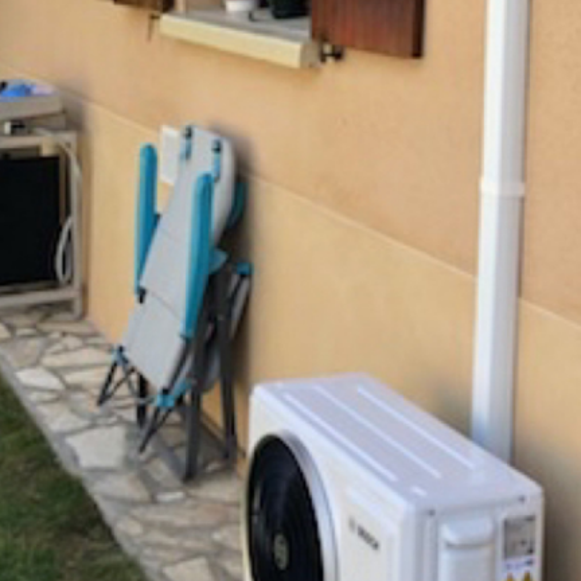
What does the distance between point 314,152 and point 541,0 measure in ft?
4.79

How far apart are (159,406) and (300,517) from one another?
2005 mm

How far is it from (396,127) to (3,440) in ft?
7.58

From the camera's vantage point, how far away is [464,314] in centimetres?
359

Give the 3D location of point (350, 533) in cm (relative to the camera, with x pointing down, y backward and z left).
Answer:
(49, -302, -12)

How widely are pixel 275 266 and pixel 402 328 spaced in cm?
104

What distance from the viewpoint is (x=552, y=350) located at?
3.20 meters

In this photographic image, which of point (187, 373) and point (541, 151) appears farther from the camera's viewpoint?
point (187, 373)

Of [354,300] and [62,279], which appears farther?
[62,279]

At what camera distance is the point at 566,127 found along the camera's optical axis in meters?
3.11

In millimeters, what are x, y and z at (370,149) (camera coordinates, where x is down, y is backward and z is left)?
(-390, -4139, -222)

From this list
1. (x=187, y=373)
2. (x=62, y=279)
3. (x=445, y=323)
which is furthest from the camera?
(x=62, y=279)

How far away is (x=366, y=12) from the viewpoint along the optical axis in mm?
3995

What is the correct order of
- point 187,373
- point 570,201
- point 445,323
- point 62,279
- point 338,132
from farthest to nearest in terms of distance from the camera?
point 62,279 > point 187,373 > point 338,132 > point 445,323 > point 570,201

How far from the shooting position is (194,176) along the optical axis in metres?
5.12

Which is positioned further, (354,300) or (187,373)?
(187,373)

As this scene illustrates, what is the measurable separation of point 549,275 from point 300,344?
5.40 ft

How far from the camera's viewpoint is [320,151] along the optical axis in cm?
450

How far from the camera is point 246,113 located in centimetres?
512

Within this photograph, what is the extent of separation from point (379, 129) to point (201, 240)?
1.10m

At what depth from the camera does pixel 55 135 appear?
7.10 meters

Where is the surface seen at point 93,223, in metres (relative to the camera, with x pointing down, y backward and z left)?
(-0.31, -7.08, 0.93)

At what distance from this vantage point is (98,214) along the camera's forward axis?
697cm
